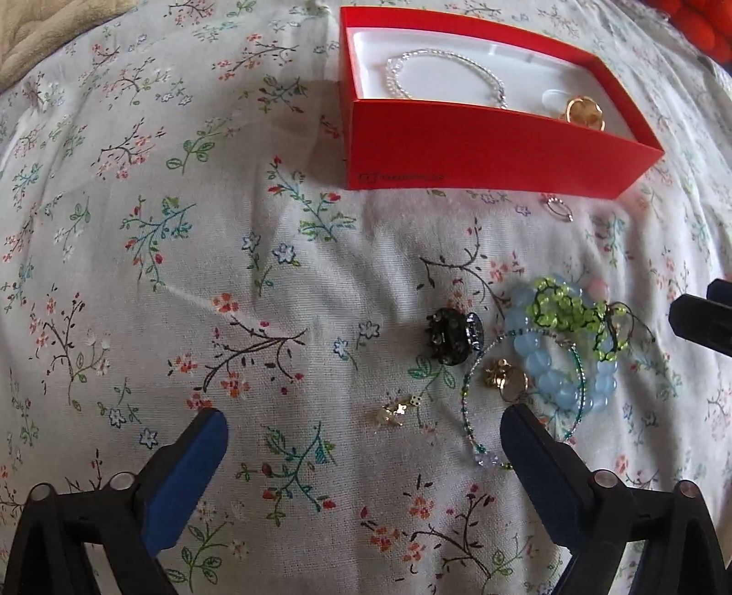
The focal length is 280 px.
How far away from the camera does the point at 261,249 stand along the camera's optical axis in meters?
0.140

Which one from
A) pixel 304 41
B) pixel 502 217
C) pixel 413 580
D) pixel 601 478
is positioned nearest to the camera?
pixel 601 478

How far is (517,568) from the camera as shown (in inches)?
4.23

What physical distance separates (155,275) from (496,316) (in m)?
0.160

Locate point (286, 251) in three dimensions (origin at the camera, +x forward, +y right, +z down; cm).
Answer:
(14.0, -3.4, -2.4)

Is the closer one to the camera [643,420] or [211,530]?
[211,530]

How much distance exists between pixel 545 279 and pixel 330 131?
13.7 centimetres

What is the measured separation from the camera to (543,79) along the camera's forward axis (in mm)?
152

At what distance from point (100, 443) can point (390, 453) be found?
13.7 centimetres

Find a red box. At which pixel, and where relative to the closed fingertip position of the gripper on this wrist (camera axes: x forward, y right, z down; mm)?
(481, 151), offset (4, 52, -106)

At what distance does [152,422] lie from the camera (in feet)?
0.389

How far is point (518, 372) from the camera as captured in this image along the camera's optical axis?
0.138m

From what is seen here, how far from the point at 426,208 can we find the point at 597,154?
3.90 inches

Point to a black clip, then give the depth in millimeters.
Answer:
(452, 336), 135 millimeters

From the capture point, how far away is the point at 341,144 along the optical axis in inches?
6.57

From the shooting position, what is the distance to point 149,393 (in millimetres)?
122

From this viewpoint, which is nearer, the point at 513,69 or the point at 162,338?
the point at 162,338

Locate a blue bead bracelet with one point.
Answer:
(554, 371)

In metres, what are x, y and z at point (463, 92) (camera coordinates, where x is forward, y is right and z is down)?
(0.141, 0.049, -0.110)

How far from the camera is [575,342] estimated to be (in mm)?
145
